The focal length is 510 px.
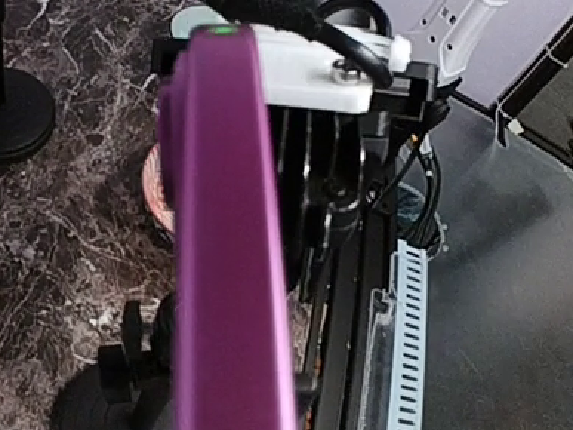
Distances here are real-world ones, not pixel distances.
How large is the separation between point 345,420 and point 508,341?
243 millimetres

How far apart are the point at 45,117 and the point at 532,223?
0.637 meters

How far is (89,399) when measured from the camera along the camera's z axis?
32.5cm

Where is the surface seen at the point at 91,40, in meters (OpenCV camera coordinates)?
(-0.210, -0.188, 0.500)

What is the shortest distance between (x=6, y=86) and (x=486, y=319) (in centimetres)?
55.2

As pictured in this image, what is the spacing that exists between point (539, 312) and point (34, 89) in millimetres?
627

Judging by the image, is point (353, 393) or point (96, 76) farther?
point (96, 76)

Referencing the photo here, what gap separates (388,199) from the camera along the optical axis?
0.565 meters

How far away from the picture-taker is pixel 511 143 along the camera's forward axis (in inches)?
30.29

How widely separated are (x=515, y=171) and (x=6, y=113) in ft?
2.258

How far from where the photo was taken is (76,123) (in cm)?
43.9

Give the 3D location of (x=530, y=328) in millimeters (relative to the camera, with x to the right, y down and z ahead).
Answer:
(299, 141, 566)

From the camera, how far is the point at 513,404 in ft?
1.620

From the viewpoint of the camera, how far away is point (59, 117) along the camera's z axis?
1.424 ft

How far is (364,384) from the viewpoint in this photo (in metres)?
0.433

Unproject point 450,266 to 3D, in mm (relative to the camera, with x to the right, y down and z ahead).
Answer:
(187, 59, 558)

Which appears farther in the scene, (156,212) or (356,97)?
(156,212)

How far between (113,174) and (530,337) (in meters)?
0.503

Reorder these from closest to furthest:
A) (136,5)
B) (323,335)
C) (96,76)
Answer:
(323,335) < (96,76) < (136,5)

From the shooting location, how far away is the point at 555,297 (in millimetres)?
619

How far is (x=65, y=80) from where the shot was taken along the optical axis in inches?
18.07

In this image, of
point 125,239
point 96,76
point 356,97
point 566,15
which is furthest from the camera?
point 566,15
